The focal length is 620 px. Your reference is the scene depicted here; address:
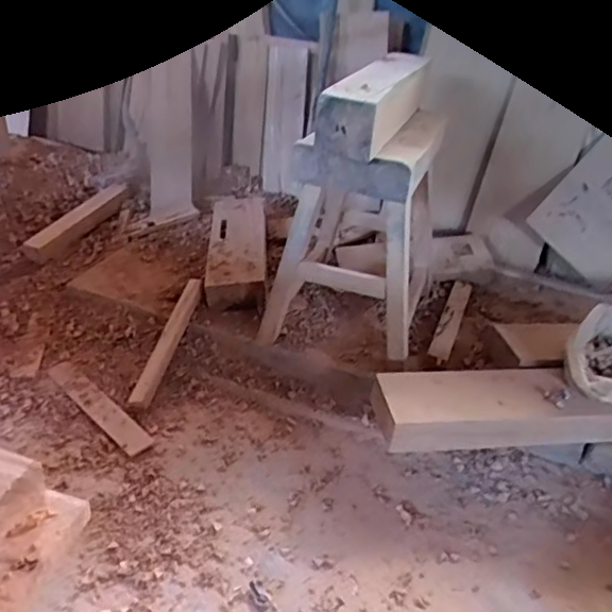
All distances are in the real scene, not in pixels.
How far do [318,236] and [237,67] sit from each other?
831mm

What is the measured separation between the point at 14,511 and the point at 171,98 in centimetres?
183.1

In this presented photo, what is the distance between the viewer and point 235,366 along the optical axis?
143.2 centimetres

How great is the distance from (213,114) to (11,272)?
2.765 ft

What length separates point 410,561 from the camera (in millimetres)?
1076

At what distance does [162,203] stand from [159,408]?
0.83 metres

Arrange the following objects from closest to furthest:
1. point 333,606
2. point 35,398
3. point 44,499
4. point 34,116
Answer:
point 44,499
point 333,606
point 35,398
point 34,116

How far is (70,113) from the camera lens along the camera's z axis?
2.44 metres

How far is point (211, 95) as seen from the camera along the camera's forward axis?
208.4 centimetres

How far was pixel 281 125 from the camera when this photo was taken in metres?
2.01

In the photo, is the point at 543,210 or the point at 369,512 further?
the point at 543,210

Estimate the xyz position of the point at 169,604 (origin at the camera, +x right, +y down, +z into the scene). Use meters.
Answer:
(-0.218, 0.477, 0.996)

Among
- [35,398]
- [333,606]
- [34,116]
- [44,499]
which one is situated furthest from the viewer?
[34,116]

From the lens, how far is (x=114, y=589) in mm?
1011

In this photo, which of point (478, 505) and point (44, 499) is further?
point (478, 505)

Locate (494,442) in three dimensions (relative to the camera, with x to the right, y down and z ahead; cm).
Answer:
(36.6, 26.5, 120.8)

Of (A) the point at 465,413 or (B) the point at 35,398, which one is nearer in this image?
(A) the point at 465,413

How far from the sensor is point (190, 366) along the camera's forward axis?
1423mm

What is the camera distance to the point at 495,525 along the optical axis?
3.712ft

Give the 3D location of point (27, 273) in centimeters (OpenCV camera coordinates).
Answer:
(-75.5, -8.8, 168.5)

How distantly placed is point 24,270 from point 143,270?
13.12 inches

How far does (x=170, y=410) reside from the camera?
4.442 feet

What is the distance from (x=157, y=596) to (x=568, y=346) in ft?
2.81
